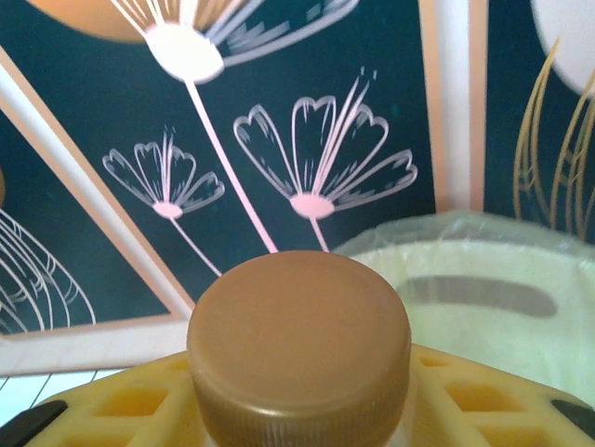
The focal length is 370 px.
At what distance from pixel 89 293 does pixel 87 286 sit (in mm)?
16

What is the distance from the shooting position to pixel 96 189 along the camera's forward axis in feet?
1.209

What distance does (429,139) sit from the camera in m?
0.306

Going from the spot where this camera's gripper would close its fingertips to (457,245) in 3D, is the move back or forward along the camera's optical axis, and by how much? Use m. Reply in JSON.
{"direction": "forward", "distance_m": 0.111}

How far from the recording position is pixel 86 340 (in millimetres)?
565

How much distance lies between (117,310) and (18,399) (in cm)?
30.8

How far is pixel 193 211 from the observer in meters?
0.378

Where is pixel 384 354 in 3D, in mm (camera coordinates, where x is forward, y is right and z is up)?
(64, 15, -22)

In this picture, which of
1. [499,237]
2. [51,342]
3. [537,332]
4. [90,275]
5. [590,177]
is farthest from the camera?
[51,342]

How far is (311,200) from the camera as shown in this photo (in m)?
0.357

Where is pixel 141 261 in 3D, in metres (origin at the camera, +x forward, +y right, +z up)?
(0.434, -0.185, -0.040)

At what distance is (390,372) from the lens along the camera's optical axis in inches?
2.43

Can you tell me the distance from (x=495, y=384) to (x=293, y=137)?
271 millimetres

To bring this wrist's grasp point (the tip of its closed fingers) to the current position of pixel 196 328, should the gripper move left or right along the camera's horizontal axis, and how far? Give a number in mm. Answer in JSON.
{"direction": "left", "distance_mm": 21}

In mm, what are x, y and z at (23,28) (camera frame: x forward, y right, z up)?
(272, -205, 149)

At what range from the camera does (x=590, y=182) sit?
320 mm

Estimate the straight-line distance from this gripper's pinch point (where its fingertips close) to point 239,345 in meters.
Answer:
0.032

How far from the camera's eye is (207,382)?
62 millimetres

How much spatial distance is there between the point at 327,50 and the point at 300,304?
242 millimetres

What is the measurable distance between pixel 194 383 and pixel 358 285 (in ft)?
0.122

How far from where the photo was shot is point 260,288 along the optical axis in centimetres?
7.8

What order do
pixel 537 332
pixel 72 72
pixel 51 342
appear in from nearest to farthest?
pixel 537 332, pixel 72 72, pixel 51 342

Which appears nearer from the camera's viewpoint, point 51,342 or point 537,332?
point 537,332

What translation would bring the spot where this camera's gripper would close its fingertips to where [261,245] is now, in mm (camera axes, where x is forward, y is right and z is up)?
(309, -41, 15)

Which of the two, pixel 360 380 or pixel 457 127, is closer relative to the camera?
pixel 360 380

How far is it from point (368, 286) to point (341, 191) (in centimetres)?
27.6

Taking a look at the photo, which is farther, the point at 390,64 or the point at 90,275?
the point at 90,275
